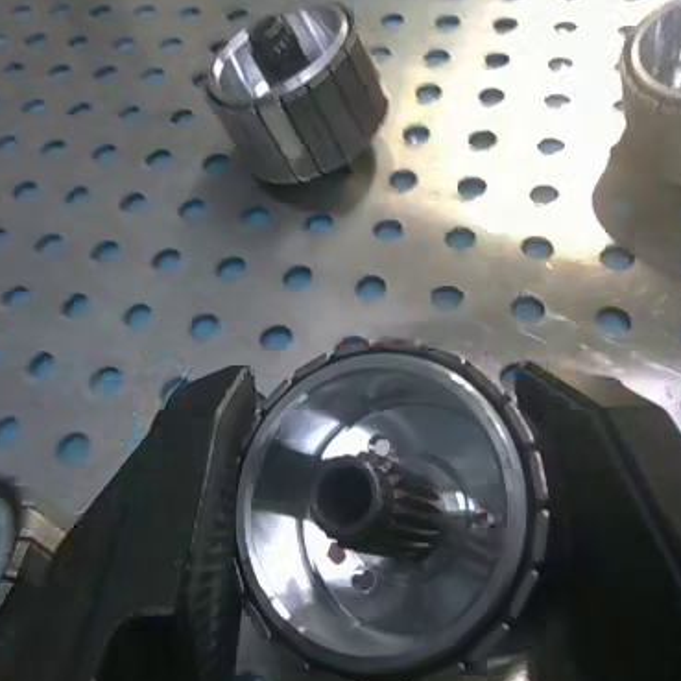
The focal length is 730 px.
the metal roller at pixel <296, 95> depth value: 14.1 centimeters
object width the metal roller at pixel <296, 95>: 3.3 centimeters
